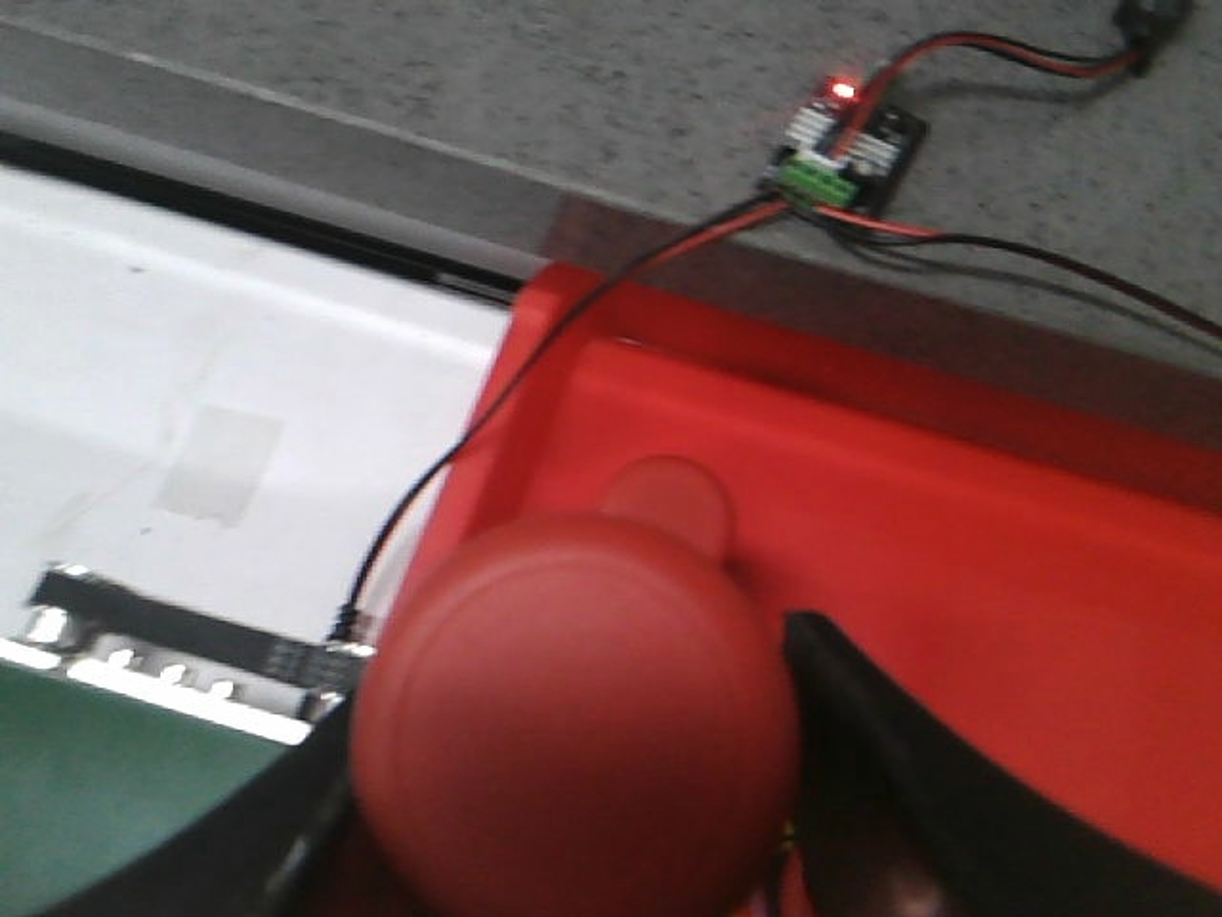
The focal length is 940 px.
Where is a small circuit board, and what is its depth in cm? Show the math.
Position in the image: (860, 182)
Edges: (788, 126), (898, 181)
Span in pixels = √((898 − 788)² + (181 − 126)²) = 123 px
True span ≈ 3.5 cm
Distance from the camera = focal length × true span ÷ span in pixels = 940 × 3.5 ÷ 123 = 26.7 cm
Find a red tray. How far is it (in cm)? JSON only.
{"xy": [1012, 549], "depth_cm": 33.2}
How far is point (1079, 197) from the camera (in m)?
0.280
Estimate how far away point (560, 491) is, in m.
0.329
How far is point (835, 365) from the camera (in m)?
0.320
